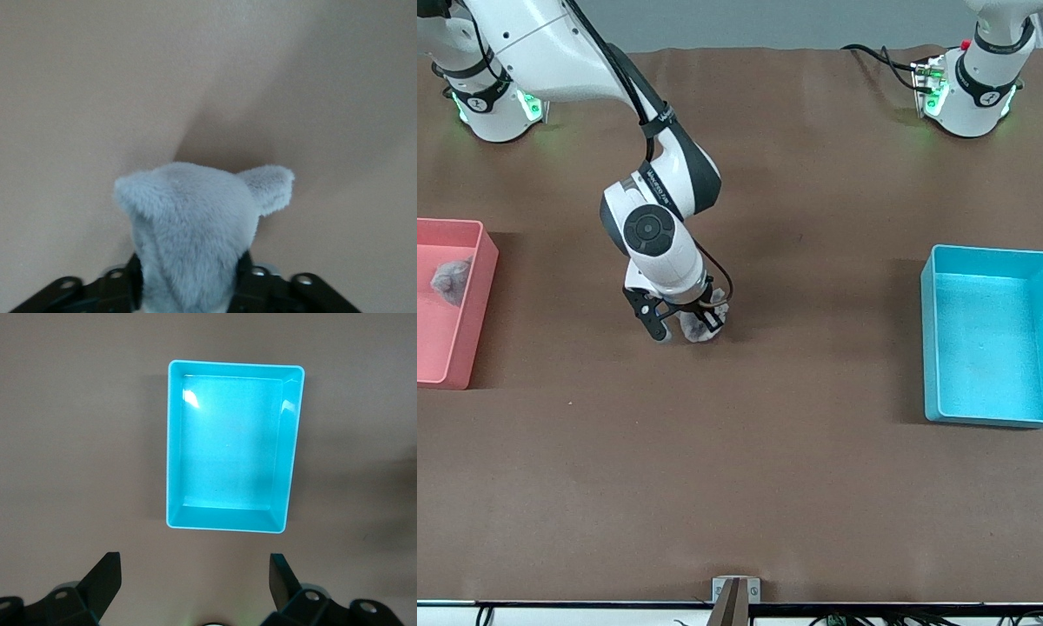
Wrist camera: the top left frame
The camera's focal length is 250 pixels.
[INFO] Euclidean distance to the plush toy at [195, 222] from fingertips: 5.4cm
